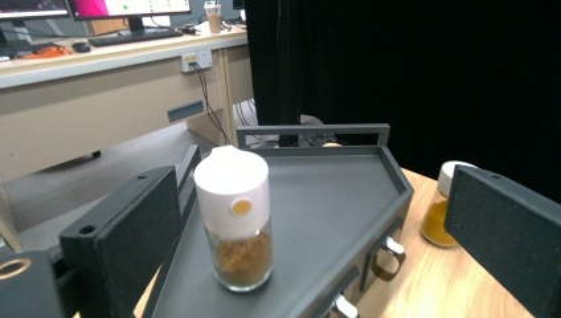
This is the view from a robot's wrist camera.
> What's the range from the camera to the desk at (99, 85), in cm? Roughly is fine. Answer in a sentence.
The depth of the desk at (99, 85) is 125 cm.
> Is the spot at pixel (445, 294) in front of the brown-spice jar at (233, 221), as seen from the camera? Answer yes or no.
no
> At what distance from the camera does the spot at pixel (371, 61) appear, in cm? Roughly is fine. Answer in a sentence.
The spot at pixel (371, 61) sits 105 cm from the camera.
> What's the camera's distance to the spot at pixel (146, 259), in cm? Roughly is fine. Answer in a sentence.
The distance between the lens and the spot at pixel (146, 259) is 8 cm.
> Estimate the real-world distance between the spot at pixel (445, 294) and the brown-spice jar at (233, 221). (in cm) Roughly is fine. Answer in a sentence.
The distance from the spot at pixel (445, 294) to the brown-spice jar at (233, 221) is 35 cm.
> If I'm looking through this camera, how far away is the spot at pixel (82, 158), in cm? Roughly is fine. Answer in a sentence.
Along the camera's viewing axis, the spot at pixel (82, 158) is 199 cm out.
